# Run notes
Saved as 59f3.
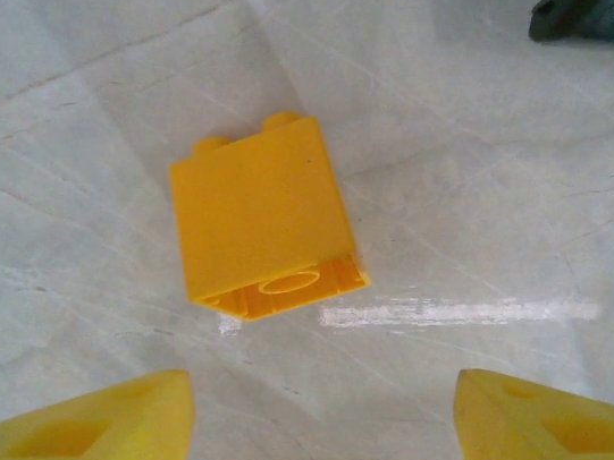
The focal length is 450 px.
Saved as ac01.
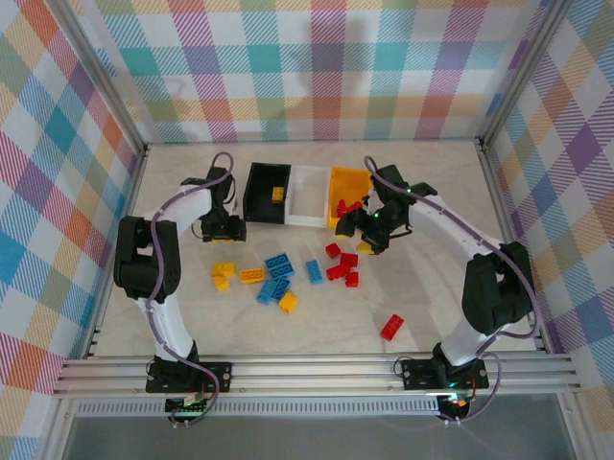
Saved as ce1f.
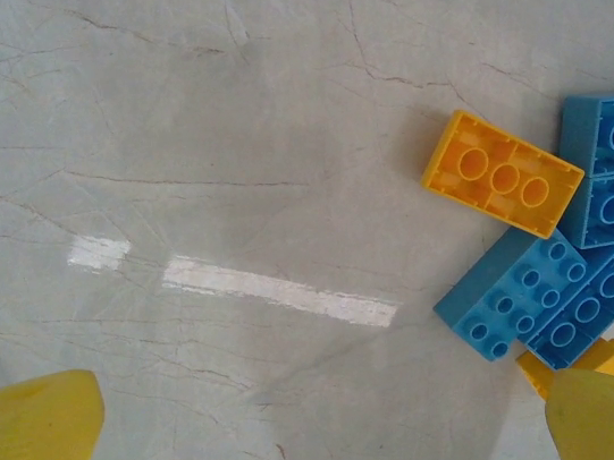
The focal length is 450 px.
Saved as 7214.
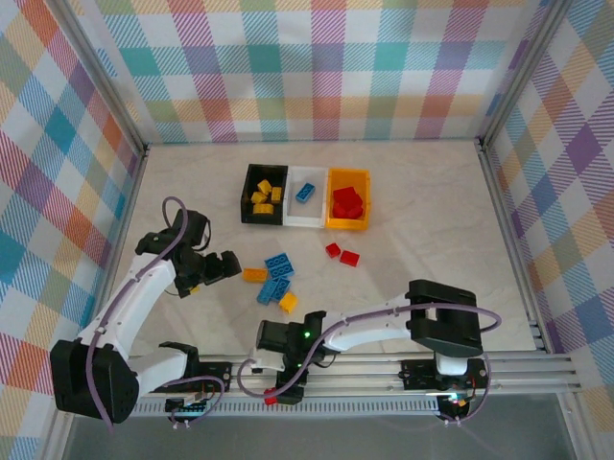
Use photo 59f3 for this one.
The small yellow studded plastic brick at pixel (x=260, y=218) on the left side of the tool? yep
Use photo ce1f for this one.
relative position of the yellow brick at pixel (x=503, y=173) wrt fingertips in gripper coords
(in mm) 73 mm right, 13 mm up and 101 mm forward.
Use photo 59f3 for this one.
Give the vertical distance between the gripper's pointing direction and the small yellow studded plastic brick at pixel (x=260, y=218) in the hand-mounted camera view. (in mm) It's 37 mm up.
